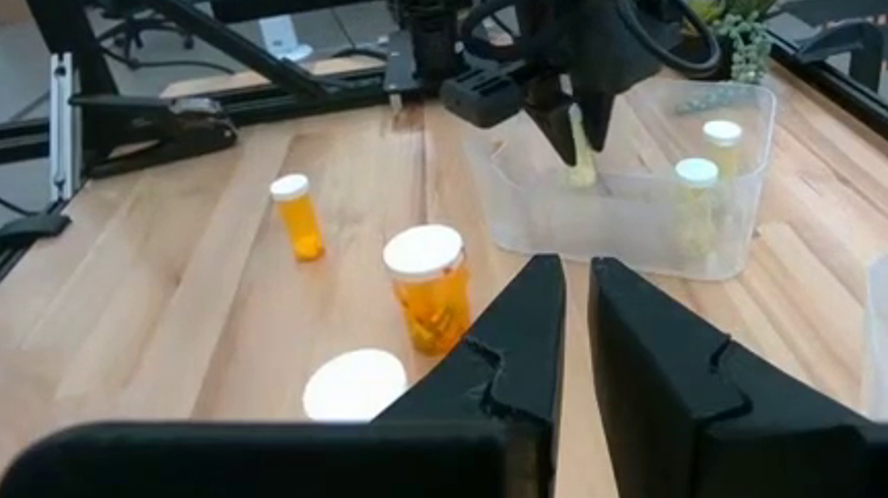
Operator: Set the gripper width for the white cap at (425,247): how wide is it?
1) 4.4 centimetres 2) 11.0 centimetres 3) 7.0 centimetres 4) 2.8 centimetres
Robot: 1
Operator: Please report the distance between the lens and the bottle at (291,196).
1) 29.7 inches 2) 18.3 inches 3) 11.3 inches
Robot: 2
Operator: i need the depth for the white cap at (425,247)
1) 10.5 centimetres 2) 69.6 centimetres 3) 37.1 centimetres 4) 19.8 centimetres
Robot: 3
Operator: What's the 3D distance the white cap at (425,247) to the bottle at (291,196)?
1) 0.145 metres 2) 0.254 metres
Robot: 1
